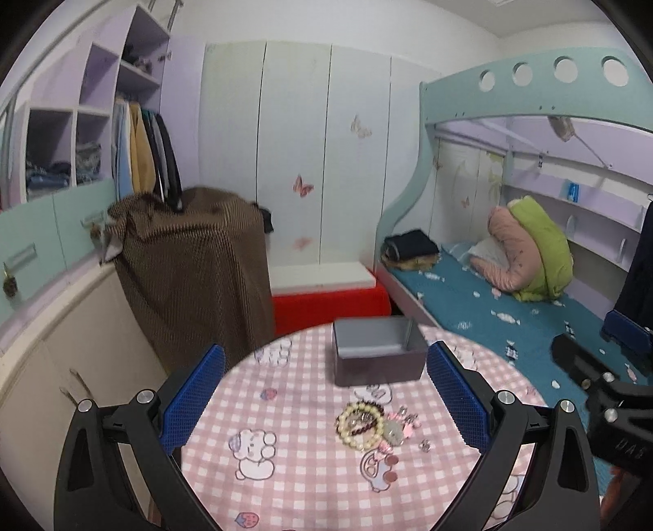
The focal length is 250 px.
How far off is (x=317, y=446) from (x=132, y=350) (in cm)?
84.8

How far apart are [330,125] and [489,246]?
1.271 m

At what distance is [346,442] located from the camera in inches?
10.92

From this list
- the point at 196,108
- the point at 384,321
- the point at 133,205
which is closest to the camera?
the point at 384,321

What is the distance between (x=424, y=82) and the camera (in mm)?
1261

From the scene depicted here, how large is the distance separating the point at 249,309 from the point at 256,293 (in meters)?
0.168

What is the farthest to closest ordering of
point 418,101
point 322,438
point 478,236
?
point 478,236 > point 418,101 > point 322,438

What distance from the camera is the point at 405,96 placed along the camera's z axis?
4.334 ft

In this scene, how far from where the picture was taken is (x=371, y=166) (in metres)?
1.496

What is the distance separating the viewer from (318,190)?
150.3 centimetres

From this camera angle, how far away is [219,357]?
0.105m

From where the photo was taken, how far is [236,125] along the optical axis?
4.038 feet

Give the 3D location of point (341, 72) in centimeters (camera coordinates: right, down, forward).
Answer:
(8.7, -124.7, 120.3)

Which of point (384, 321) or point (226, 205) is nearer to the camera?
point (384, 321)

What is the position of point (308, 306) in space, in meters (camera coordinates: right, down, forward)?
(-0.104, 0.179, 1.378)

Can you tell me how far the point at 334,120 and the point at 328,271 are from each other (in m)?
0.946

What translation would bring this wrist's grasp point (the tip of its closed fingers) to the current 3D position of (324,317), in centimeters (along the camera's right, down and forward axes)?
(-1.7, 21.9, 129.9)

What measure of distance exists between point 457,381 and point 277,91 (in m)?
1.613

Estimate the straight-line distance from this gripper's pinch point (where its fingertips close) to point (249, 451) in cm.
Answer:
25.2

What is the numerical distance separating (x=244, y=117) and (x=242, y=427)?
4.948 ft

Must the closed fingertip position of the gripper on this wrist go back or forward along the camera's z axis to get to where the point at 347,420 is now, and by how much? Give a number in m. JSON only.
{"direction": "forward", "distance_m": 0.182}

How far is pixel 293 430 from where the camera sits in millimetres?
294

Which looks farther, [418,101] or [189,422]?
[418,101]

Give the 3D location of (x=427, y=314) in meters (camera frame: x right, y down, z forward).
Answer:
(0.478, 0.194, 1.126)

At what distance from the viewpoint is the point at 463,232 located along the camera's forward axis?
5.952 ft

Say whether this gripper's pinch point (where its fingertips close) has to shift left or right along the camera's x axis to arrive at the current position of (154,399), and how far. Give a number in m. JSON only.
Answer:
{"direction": "left", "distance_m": 0.057}
